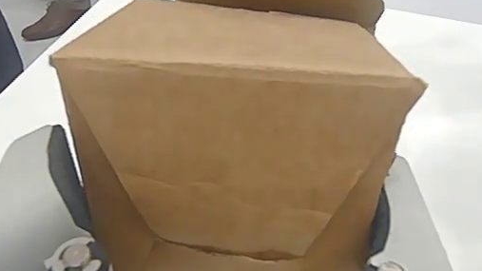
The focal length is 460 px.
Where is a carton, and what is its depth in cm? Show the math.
Location: (236, 128)
Opposite edges: (73, 139), (380, 187)
Size in the image = sqrt((380 - 73)**2 + (187 - 139)**2) = 311 px
Real size ~ 6.6 cm
Depth = focal length * real size / size in the image = 460 * 6.6 / 311 = 9.8 cm
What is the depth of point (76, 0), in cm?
177.3
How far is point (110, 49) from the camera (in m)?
0.088
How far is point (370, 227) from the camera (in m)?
0.106
